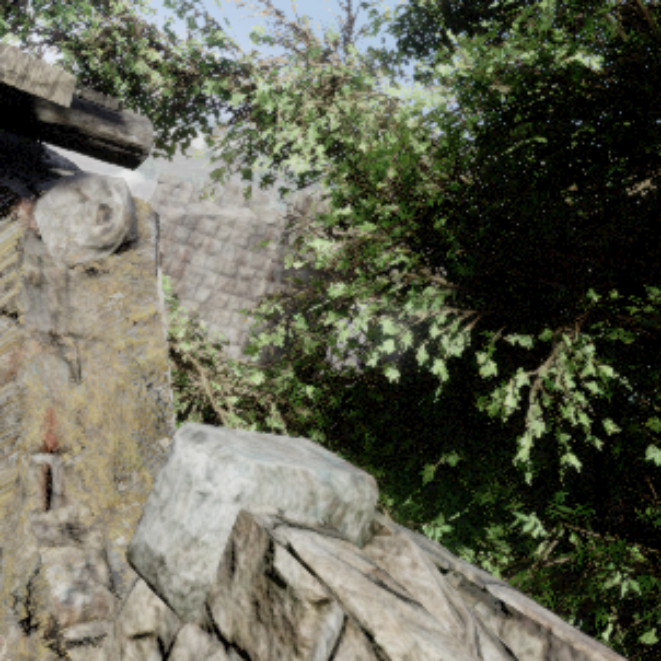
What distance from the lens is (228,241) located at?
2126 centimetres

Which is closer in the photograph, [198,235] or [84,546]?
[84,546]

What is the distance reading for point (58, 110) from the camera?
13.0 ft

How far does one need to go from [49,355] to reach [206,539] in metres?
1.83

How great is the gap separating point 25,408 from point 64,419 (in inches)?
6.6

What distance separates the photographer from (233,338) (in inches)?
876

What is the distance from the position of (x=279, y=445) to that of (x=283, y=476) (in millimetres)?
219

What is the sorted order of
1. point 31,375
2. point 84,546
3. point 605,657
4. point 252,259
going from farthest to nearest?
point 252,259
point 31,375
point 84,546
point 605,657

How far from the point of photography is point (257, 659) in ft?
4.92

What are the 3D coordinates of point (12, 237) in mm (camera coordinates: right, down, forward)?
(-1479, -464, 3397)

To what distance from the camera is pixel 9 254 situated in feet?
11.2

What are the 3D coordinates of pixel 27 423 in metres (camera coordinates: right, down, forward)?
(-1.16, 0.33, 2.95)

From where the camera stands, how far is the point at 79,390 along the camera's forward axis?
3.08m

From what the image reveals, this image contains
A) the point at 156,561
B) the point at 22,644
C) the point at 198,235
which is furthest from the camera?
the point at 198,235

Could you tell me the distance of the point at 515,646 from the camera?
2246 millimetres

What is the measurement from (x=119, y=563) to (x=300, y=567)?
5.16 ft

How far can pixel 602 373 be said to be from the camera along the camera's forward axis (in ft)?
9.16

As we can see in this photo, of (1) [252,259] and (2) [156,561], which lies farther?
(1) [252,259]

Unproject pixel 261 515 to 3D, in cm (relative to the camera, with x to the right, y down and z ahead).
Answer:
(-14, 37, 160)

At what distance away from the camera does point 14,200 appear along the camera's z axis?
353cm

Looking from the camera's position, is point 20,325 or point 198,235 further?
point 198,235

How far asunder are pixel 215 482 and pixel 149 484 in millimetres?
1530

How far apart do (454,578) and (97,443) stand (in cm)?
151
